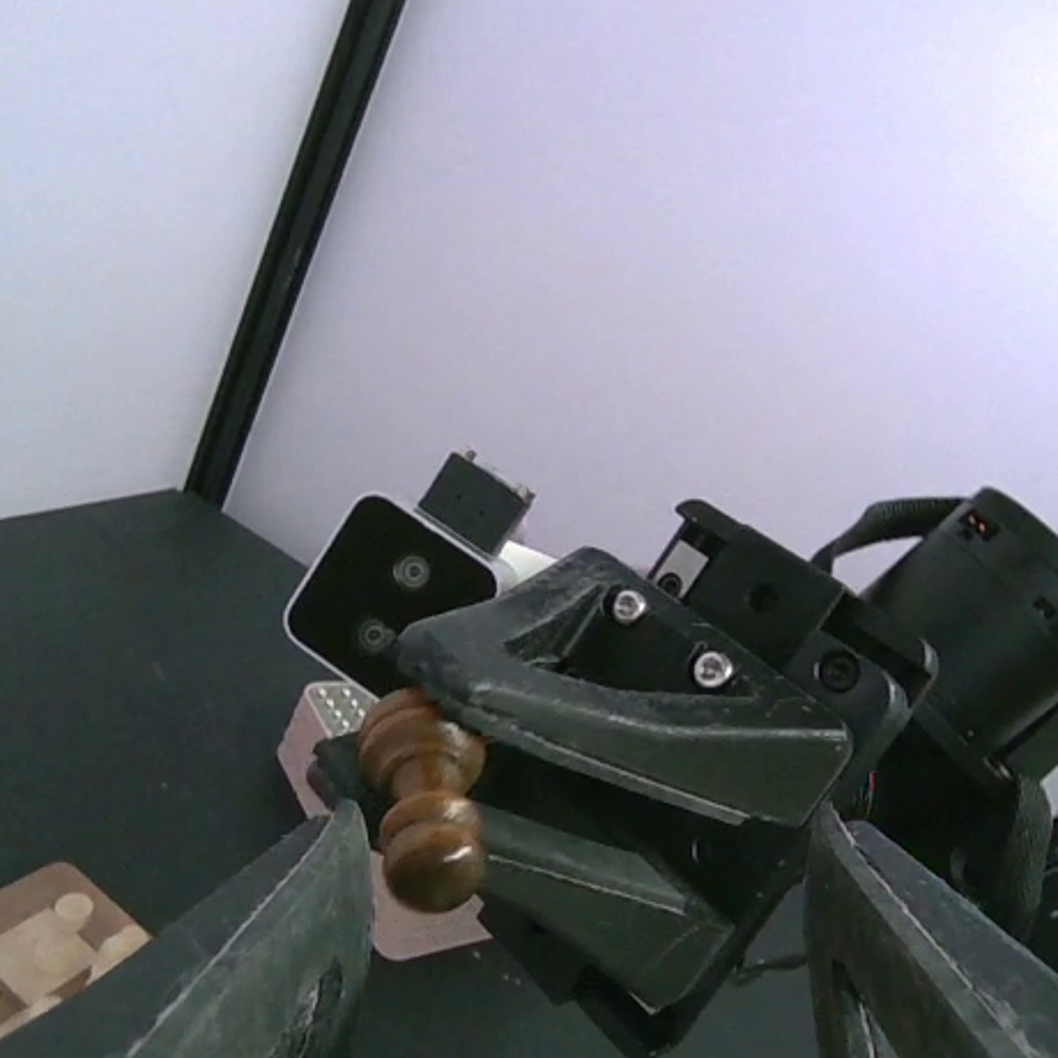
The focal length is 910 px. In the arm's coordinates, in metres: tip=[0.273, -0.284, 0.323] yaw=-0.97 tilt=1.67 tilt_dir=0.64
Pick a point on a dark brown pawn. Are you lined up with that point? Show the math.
Dark brown pawn: pixel (415, 757)
Going straight down, the gripper lands: below the image
Gap right in the image ~ -0.021 m
Gap up in the image ~ 0.021 m
Image right, in the arm's axes = (cos(yaw), sin(yaw)) = (cos(-0.97), sin(-0.97)) = (0.565, -0.825)
Image up, in the arm's axes = (-sin(yaw), cos(yaw)) = (0.825, 0.565)
Move = gap right * image right + gap up * image up = -0.021 * (0.565, -0.825) + 0.021 * (0.825, 0.565) = (0.005, 0.029) m
New position = tip + move = (0.273, -0.284) + (0.005, 0.029) = (0.278, -0.255) m
Distance to move = sqrt(0.005**2 + 0.029**2) = 0.029 m
Lined up (within 0.02 m)? 0.029 >= 0.02, so no
